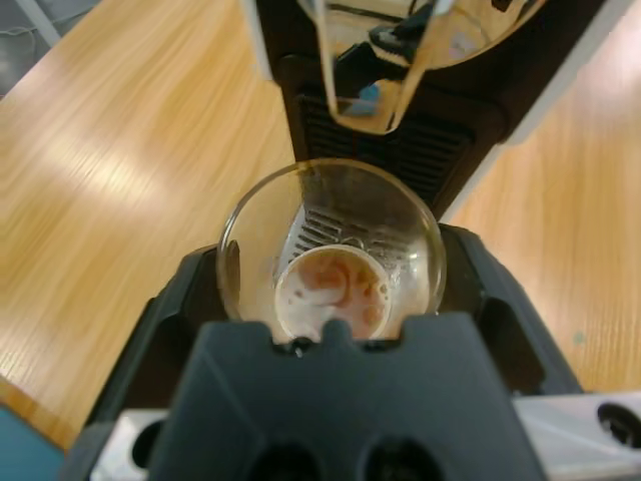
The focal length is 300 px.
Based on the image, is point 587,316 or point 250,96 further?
point 250,96

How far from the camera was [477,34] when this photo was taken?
67 mm

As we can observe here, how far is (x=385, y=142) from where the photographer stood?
0.414 feet

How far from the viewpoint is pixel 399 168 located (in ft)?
0.454

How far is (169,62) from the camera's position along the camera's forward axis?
28.3 centimetres

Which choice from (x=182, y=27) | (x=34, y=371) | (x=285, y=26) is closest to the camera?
(x=285, y=26)

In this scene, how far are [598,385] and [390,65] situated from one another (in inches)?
8.97

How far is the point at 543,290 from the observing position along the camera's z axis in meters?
0.203

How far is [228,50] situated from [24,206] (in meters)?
0.224

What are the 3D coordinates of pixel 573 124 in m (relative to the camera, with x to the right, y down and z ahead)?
(0.215, -0.118, 0.256)

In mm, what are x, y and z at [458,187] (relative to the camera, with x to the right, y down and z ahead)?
(62, -34, 140)

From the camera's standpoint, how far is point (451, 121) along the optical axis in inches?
4.19

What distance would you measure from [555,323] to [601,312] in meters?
0.035

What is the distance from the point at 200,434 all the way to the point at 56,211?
0.271 m

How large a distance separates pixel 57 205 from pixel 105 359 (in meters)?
0.131

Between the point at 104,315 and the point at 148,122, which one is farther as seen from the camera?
the point at 148,122

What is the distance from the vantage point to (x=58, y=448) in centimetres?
16.6

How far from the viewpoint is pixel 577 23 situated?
0.225 ft

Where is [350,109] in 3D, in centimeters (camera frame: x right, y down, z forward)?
(0.6, -3.9, 7.8)

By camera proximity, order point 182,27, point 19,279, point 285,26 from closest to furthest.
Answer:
point 285,26 → point 19,279 → point 182,27

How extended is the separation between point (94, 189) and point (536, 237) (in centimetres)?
33.9

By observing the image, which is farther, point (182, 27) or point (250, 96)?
point (182, 27)

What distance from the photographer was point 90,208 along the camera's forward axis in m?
0.226
